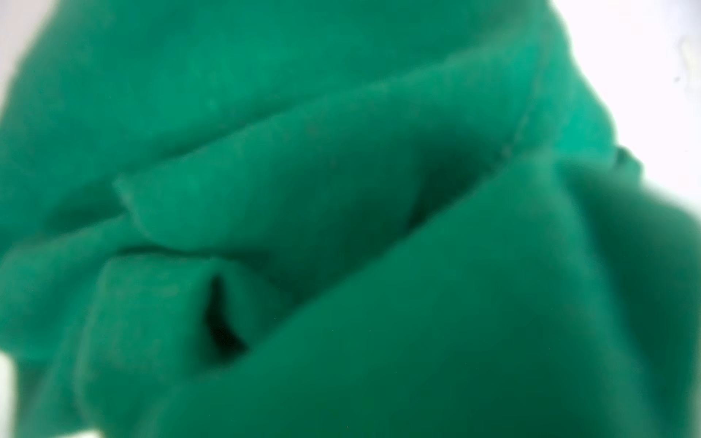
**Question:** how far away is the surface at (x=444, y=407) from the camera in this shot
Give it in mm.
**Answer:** 51 mm, roughly.

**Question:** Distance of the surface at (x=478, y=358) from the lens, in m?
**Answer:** Around 0.053 m.

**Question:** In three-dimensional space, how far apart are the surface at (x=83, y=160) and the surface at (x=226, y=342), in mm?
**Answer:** About 61 mm.

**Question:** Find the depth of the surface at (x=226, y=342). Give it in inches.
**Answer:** The depth is 2.7 in.

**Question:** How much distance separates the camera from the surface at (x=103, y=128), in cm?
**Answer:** Its depth is about 6.6 cm.

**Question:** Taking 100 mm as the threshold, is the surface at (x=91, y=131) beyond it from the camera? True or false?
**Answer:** False

